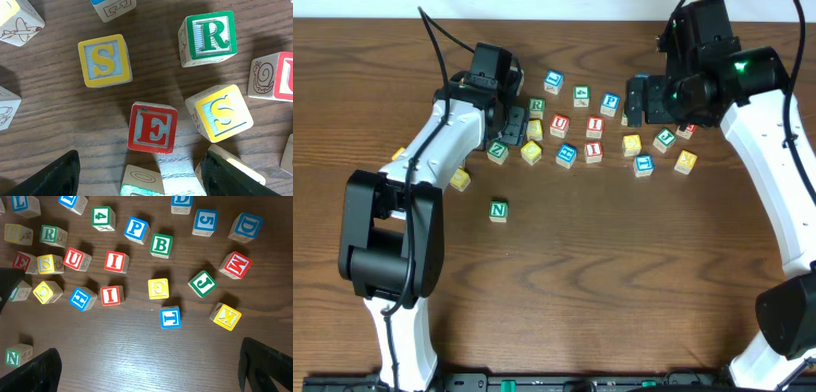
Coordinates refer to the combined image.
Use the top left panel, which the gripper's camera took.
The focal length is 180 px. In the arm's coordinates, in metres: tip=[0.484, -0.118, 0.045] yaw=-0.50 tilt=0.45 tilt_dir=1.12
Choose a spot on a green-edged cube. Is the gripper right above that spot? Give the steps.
Green-edged cube: at (142, 182)
Spot straight below the gripper: (138, 150)
Offset right in the image ≈ 0.002 m
Offset up in the image ≈ -0.026 m
Image right, in the arm's axes = (cos(yaw), sin(yaw)) = (cos(-0.50), sin(-0.50)) = (0.878, -0.479)
Image up, in the arm's axes = (-sin(yaw), cos(yaw)) = (0.479, 0.878)
Move = offset right * image right + offset up * image up = 0.002 * (0.878, -0.479) + (-0.026) * (0.479, 0.878) = (-0.011, -0.024) m
Goal = tip + move = (0.484, -0.118) + (-0.011, -0.024) = (0.473, -0.142) m
Length of the move = sqrt((-0.011)^2 + (-0.024)^2) = 0.026 m
Lined up (within 0.02 m)? 0.026 >= 0.02, so no
